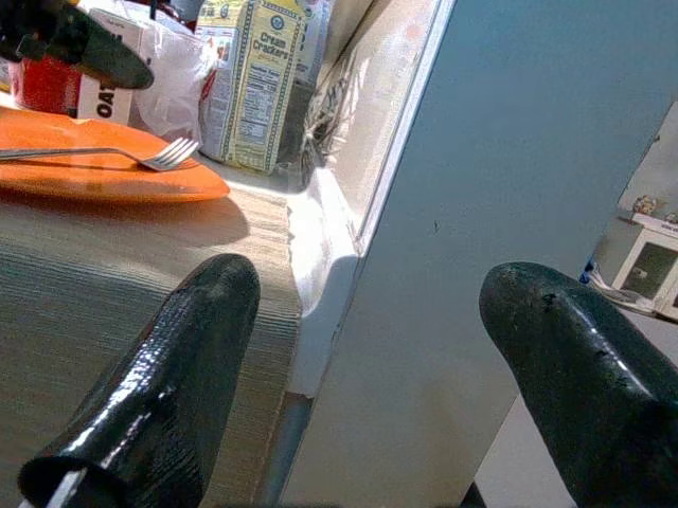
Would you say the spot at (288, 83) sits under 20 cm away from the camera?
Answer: no
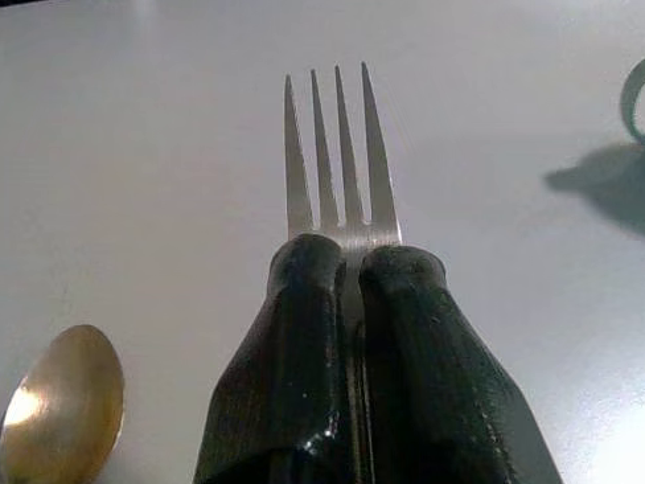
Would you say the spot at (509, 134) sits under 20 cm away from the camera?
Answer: no
